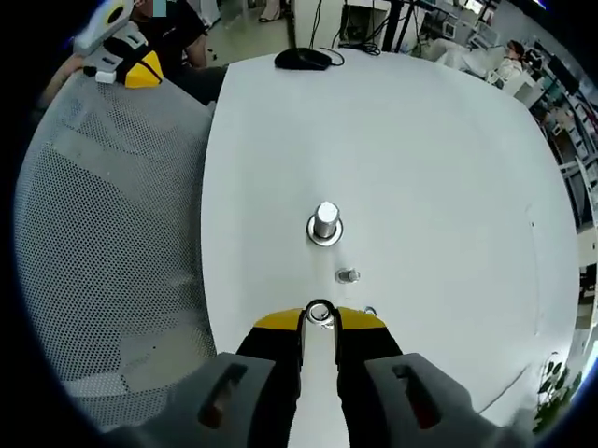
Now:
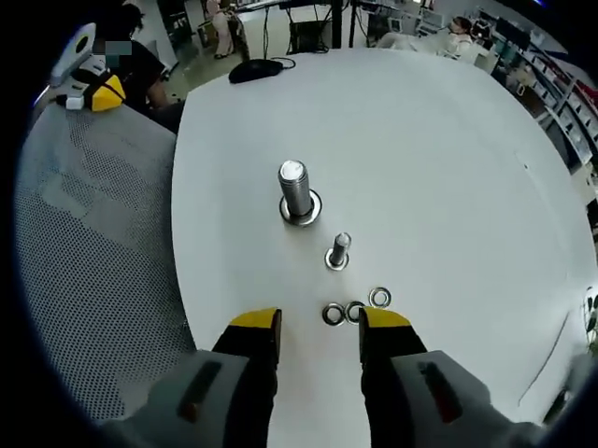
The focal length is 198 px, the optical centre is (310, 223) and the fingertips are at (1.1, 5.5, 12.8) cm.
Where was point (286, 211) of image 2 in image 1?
[311, 230]
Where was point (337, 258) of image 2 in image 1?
[346, 280]
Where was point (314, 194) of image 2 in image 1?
[339, 222]
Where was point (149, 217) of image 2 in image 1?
[177, 189]
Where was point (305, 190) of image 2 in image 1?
[333, 225]
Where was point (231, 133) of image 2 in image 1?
[269, 129]
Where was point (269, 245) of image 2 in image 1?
[290, 254]
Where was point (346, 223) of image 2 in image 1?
[358, 245]
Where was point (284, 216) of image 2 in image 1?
[308, 233]
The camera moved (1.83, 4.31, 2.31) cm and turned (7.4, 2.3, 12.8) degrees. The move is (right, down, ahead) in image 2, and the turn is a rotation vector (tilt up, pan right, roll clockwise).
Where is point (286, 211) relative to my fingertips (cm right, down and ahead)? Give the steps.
Same point in image 1: (311, 230)
Lens distortion: small
Without the rotation = (311, 230) rotated by (-7.4, -2.3, -12.8) degrees = (307, 256)
Disparity in y = 256 - 211 = 45 px
Pixels from centre = 256 - 223 = 33 px
Depth = (focal length * move down - pixels from centre * move ahead) / disparity = (198 * 4.31 - 33 * 2.31) / 45 = (853.38 - 76.23) / 45 = 777.15 / 45 = 17.3 cm
Right of the camera = (x - centre x) * depth / focal length = (286 - 310) * 17.3 / 198 = -2.1 cm
Down from the camera = (y - centre y) * depth / focal length = (211 - 223) * 17.3 / 198 = -1.0 cm
From the fingertips = (right, down, depth) - fingertips = (-2.1, -1.0, 17.3) - (1.1, 5.5, 12.8) = (-3.2, -6.5, 4.5) cm
Is that point where the fingertips would close? no
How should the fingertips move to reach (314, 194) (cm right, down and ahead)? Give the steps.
Same point in image 1: (339, 222)
Lens distortion: small
Without the rotation = (339, 222) rotated by (-7.4, -2.3, -12.8) degrees = (333, 242)
Disparity in y = 242 - 194 = 48 px
Pixels from centre = 242 - 223 = 19 px
Depth = (focal length * move down - pixels from centre * move ahead) / disparity = (198 * 4.31 - 19 * 2.31) / 48 = (853.38 - 43.89) / 48 = 809.49 / 48 = 16.9 cm
Right of the camera = (x - centre x) * depth / focal length = (314 - 310) * 16.9 / 198 = 0.3 cm
Down from the camera = (y - centre y) * depth / focal length = (194 - 223) * 16.9 / 198 = -2.5 cm
From the fingertips = (right, down, depth) - fingertips = (0.3, -2.5, 16.9) - (1.1, 5.5, 12.8) = (-0.8, -8.0, 4.1) cm
Is that point where the fingertips would close? no
